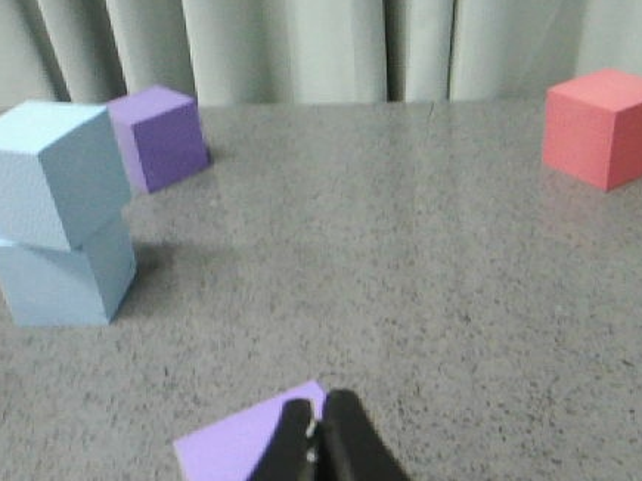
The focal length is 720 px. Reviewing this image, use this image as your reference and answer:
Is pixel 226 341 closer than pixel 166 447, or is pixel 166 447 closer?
pixel 166 447

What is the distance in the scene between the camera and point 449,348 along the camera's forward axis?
1.292 ft

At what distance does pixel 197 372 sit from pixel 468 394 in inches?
5.74

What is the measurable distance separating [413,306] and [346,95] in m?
0.340

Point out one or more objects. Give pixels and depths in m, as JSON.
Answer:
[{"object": "purple cube", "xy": [238, 462], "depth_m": 0.264}]

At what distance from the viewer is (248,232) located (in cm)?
52.0

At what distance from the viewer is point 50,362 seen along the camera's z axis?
41.7 centimetres

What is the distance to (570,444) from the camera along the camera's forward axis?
331 millimetres

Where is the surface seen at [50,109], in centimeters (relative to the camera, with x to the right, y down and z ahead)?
(-15.5, -7.5, 41.8)

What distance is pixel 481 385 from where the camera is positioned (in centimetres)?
36.8

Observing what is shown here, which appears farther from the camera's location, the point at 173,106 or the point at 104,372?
the point at 173,106

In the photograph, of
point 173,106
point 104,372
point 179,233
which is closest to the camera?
point 104,372

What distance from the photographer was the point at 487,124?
634 millimetres

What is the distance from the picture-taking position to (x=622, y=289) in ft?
1.388

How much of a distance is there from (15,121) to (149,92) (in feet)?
0.693

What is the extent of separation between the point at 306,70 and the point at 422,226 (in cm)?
28.4

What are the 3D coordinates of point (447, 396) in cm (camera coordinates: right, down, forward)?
(6.4, 7.8, 36.4)

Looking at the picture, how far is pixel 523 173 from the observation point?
0.554 m
